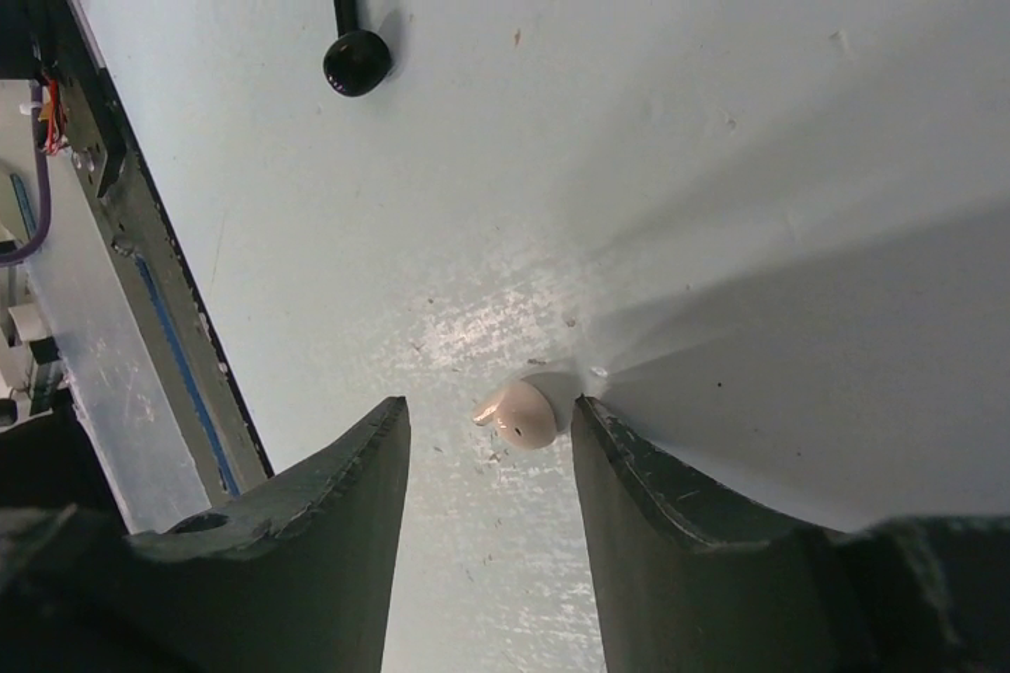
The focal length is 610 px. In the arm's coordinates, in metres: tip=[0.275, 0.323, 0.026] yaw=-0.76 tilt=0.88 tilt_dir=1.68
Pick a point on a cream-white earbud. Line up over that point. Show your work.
Cream-white earbud: at (516, 407)
Going straight down, the gripper lands at: (527, 391)
Error right in the image ≈ -0.002 m
Error up in the image ≈ -0.004 m
Image right, in the arm's axes = (cos(yaw), sin(yaw)) = (cos(-0.76), sin(-0.76)) = (0.725, -0.689)
Image up, in the arm's axes = (-sin(yaw), cos(yaw)) = (0.689, 0.725)
Move = error right × image right + error up × image up = -0.002 × (0.725, -0.689) + (-0.004) × (0.689, 0.725) = (-0.004, -0.002) m
Goal = tip + move = (0.275, 0.323) + (-0.004, -0.002) = (0.271, 0.321) m
Length of the move = √((-0.004)² + (-0.002)²) = 0.004 m
Lined up before moving (within 0.02 m)? 0.004 < 0.02, so yes
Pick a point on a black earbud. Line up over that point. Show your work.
Black earbud: at (359, 62)
Going straight down, the gripper lands at: (527, 391)
Error right in the image ≈ -0.054 m
Error up in the image ≈ 0.081 m
Image right, in the arm's axes = (cos(yaw), sin(yaw)) = (cos(-0.76), sin(-0.76)) = (0.725, -0.689)
Image up, in the arm's axes = (-sin(yaw), cos(yaw)) = (0.689, 0.725)
Move = error right × image right + error up × image up = -0.054 × (0.725, -0.689) + 0.081 × (0.689, 0.725) = (0.017, 0.096) m
Goal = tip + move = (0.275, 0.323) + (0.017, 0.096) = (0.292, 0.419) m
Length of the move = √(0.017² + 0.096²) = 0.097 m
Lined up before moving (within 0.02 m)? 0.097 ≥ 0.02, so no
